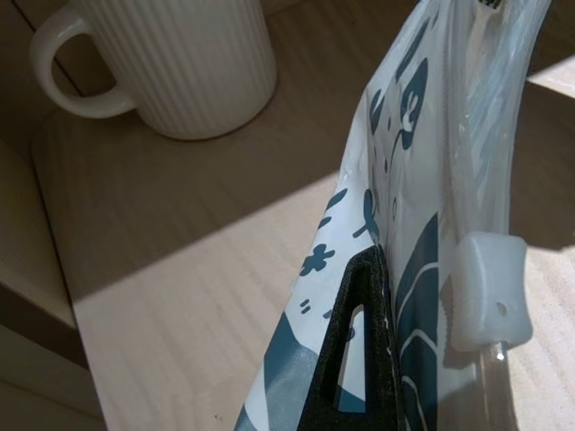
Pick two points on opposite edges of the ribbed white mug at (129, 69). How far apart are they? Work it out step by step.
True span ≈ 12.5 cm
Opposite edges: (34, 69), (275, 69)
Span in the image = 275 - 34 = 241 px
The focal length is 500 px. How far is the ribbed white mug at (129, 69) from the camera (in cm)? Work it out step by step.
Depth = focal length × true span / span in the image = 500 × 12.5 / 241 = 25.9 cm
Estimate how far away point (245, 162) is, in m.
0.286
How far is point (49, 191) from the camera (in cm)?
29.6
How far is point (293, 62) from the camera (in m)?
0.320
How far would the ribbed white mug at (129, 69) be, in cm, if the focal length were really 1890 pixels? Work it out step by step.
Depth = focal length × true span / span in the image = 1890 × 12.5 / 241 = 98.0 cm
